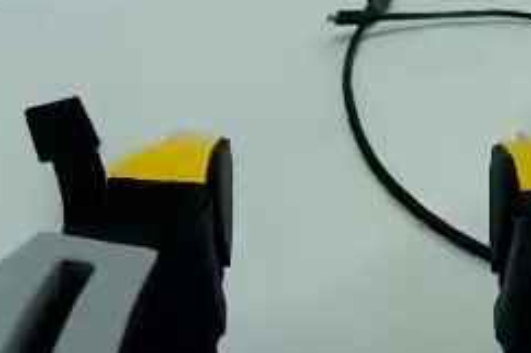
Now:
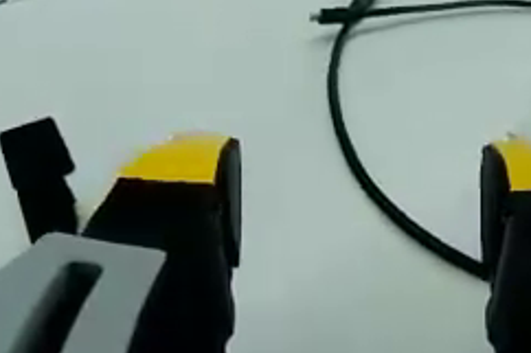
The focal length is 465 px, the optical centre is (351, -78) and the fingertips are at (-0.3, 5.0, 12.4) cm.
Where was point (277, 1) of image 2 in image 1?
[291, 5]
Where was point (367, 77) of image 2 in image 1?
[381, 78]
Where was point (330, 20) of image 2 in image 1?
[346, 22]
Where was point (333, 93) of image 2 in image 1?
[348, 91]
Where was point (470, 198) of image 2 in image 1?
[480, 197]
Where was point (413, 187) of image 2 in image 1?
[428, 184]
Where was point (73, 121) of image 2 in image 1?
[98, 104]
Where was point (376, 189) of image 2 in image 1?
[395, 184]
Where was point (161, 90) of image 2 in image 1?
[182, 81]
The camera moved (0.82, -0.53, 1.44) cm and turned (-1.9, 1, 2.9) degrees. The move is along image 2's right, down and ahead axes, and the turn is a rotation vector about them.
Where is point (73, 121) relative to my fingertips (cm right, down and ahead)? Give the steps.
Same point in image 1: (98, 104)
Lens distortion: too large to triangulate
Depth by eye ≈ 19.1 cm
Right of the camera ≈ -14.3 cm
Down from the camera ≈ 10.2 cm
Offset = (right, down, depth) - fingertips = (-14.3, 10.2, 19.1) - (-0.3, 5.0, 12.4) = (-14.0, 5.2, 6.7) cm
Would the fingertips close on that exact spot? no
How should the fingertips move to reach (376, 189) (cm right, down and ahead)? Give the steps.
Same point in image 1: (395, 184)
Lens distortion: too large to triangulate
Depth by eye ≈ 17.3 cm
Right of the camera ≈ 1.1 cm
Down from the camera ≈ 11.3 cm
Offset = (right, down, depth) - fingertips = (1.1, 11.3, 17.3) - (-0.3, 5.0, 12.4) = (1.4, 6.3, 4.9) cm
Would the fingertips close on that exact spot? no
